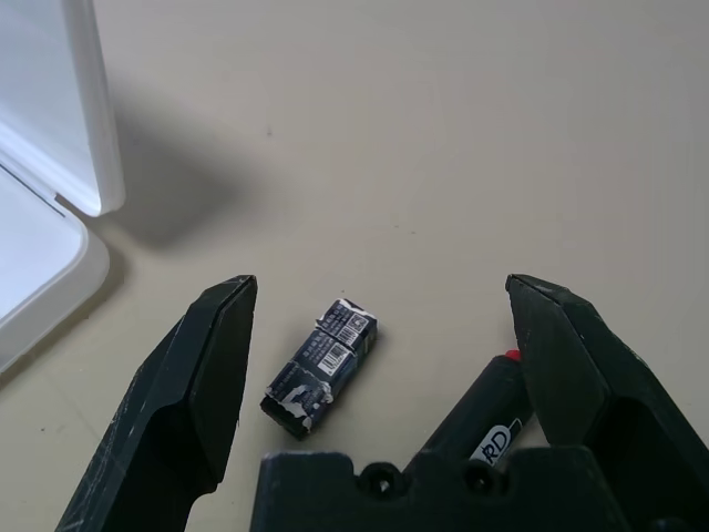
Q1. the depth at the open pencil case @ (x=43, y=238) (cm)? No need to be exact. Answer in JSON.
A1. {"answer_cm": 16}

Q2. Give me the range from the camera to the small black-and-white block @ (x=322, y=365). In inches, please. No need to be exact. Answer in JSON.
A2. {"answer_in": 5}

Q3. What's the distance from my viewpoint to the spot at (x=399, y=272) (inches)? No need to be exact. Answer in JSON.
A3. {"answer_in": 6}

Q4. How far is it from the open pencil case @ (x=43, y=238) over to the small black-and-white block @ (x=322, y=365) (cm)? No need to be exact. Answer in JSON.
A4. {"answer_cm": 12}

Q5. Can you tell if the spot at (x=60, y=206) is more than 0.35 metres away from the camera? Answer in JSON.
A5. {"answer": false}

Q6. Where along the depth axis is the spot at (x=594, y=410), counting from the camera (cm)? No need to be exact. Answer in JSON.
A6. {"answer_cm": 8}

